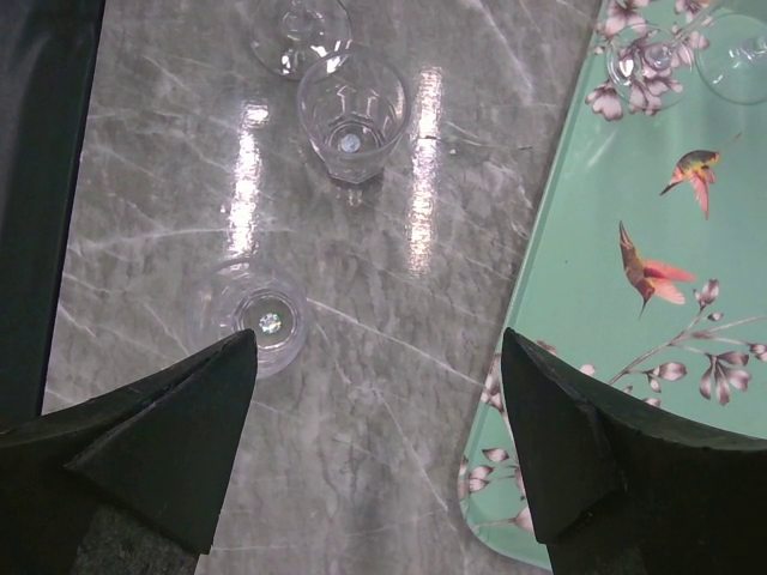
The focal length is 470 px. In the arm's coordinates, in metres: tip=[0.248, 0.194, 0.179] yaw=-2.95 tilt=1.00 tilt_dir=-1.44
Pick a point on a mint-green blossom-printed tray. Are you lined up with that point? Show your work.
Mint-green blossom-printed tray: at (686, 352)
Going straight down, the gripper lands at: (362, 342)
Gap right in the picture: about 0.230 m
Gap up in the picture: about -0.008 m
Picture right, in the arm's axes = (cos(yaw), sin(yaw)) = (cos(-2.95), sin(-2.95)) = (-0.982, -0.190)
Picture up, in the arm's axes = (-sin(yaw), cos(yaw)) = (0.190, -0.982)
Move = gap right * picture right + gap up * picture up = 0.230 * (-0.982, -0.190) + (-0.008) * (0.190, -0.982) = (-0.227, -0.036) m
Target = tip + move = (0.248, 0.194) + (-0.227, -0.036) = (0.021, 0.158) m
Length of the move = sqrt((-0.227)^2 + (-0.036)^2) = 0.230 m
Lined up (within 0.02 m)? 0.230 >= 0.02, so no
